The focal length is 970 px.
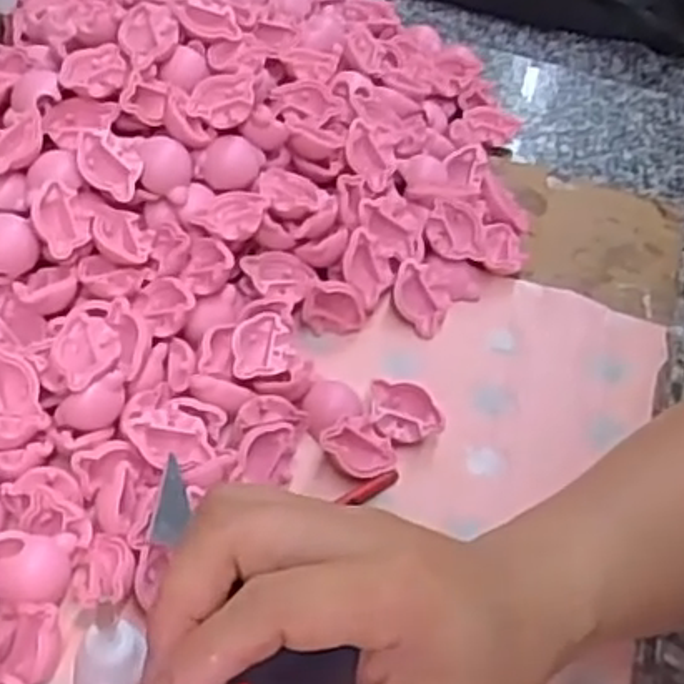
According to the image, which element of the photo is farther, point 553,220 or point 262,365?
point 553,220

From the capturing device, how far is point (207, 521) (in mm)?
262

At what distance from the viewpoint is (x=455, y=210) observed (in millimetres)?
490

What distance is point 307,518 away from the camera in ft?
0.904

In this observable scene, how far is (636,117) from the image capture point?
62.1 cm

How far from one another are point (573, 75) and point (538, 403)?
275 millimetres

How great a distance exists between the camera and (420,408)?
1.442 ft

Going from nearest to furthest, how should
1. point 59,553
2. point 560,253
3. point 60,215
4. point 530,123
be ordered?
point 59,553 < point 60,215 < point 560,253 < point 530,123

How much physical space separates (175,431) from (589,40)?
16.91 inches

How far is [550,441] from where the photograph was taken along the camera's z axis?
1.488ft

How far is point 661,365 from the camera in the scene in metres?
0.493

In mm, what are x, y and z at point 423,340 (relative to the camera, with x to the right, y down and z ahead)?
(40, -1, 482)

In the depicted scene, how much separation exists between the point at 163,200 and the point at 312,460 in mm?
140

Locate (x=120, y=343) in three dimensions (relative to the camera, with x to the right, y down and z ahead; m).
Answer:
(-0.093, 0.001, 0.405)

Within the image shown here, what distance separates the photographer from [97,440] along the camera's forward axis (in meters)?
0.399

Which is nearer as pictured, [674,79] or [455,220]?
[455,220]

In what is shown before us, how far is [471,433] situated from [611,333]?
10.3 centimetres

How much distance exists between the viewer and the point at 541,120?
23.86 inches

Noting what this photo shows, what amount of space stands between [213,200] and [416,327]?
0.117 meters

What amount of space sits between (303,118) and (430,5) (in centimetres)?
21.7

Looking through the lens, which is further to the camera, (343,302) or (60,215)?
(343,302)

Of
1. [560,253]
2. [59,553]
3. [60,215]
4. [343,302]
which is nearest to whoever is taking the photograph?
[59,553]

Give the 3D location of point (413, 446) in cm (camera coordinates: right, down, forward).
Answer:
(3.2, 4.7, 43.7)
